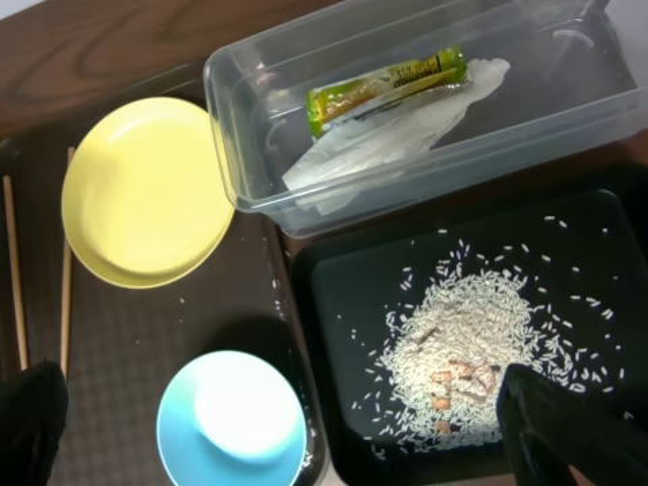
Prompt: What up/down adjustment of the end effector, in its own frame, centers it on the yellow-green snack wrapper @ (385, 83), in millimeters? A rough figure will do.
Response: up by 40 mm

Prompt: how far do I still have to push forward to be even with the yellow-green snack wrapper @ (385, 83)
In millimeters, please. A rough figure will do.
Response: ~316 mm

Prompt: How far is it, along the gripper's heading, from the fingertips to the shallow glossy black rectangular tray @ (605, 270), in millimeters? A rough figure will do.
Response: ~218 mm

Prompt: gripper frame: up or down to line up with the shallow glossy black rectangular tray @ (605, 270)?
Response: down

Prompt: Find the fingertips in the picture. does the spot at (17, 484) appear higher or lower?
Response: lower

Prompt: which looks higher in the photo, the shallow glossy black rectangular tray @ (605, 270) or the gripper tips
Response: the shallow glossy black rectangular tray @ (605, 270)

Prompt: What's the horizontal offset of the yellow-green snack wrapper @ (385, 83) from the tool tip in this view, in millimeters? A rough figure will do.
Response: right by 88 mm

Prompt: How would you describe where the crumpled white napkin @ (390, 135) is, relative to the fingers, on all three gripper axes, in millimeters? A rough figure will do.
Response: right by 90 mm / up by 2 mm / forward by 288 mm

